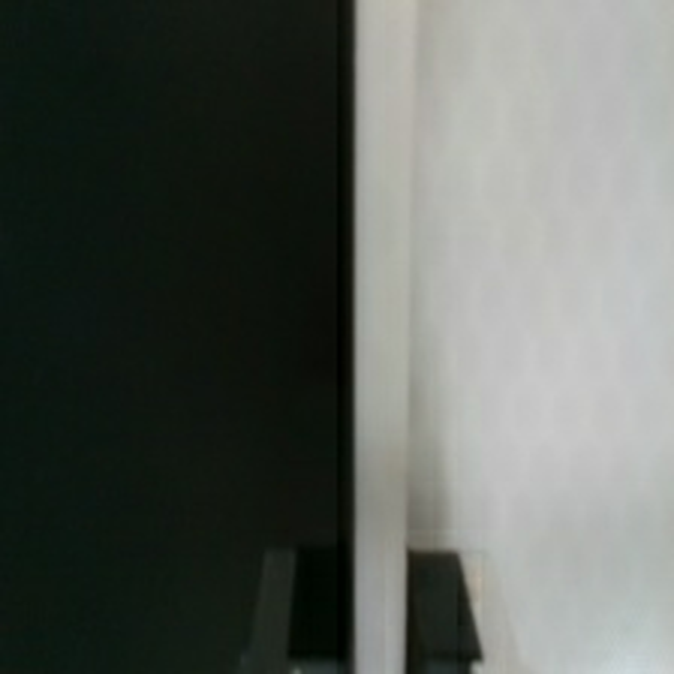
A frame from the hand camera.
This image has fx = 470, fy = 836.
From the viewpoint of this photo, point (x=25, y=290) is 10.3 cm away.
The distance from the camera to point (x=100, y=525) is 11.0 cm.
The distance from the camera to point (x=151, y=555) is 11.0 cm.
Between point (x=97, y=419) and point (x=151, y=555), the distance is 2.1 cm.
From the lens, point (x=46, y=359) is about 10.5 cm away.
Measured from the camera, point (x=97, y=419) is 10.6 cm away.
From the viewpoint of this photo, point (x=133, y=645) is 11.4 cm away.
